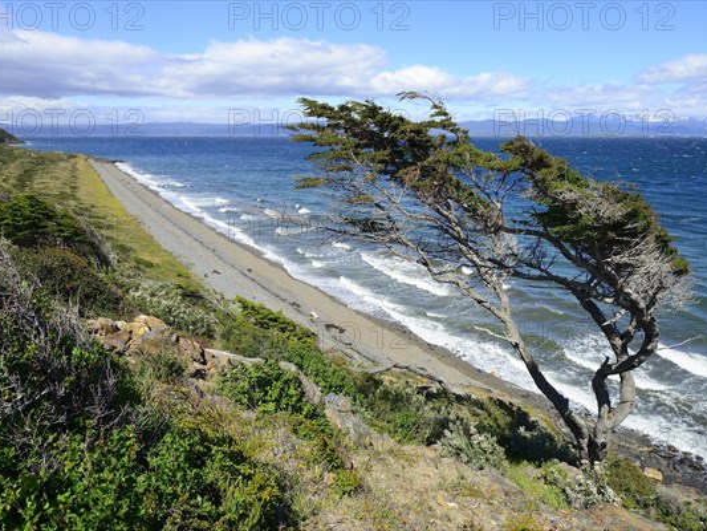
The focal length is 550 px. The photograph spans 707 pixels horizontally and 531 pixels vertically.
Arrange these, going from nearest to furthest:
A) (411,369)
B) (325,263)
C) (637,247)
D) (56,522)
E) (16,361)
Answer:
(56,522)
(16,361)
(637,247)
(411,369)
(325,263)

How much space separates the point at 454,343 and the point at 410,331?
7.03 feet

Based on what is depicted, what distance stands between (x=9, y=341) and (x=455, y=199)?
8021mm

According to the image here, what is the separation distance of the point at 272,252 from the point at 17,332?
3344 centimetres

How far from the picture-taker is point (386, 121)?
11314 millimetres

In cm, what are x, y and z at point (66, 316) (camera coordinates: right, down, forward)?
(-352, 63, 674)

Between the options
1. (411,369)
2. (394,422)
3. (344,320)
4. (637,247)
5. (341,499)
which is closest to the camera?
(341,499)

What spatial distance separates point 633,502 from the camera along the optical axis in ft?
34.0

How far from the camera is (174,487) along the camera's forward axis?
202 inches

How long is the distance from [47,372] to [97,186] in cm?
6119

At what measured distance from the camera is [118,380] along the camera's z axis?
6.90 m

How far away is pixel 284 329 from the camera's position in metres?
18.8

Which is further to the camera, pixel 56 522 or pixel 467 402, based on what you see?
pixel 467 402

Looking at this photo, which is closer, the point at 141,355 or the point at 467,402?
the point at 141,355

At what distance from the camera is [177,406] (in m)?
7.16

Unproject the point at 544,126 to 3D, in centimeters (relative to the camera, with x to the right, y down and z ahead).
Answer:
(726, -527, 2067)

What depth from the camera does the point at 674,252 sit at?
30.7 feet

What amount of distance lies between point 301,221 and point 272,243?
100ft

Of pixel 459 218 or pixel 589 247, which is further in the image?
pixel 459 218

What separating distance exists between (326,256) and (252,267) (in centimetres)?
591

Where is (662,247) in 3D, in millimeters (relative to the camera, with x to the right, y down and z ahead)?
(5158, -300, 9065)

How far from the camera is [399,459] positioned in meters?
8.79

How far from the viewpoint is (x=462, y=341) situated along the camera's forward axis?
2401cm
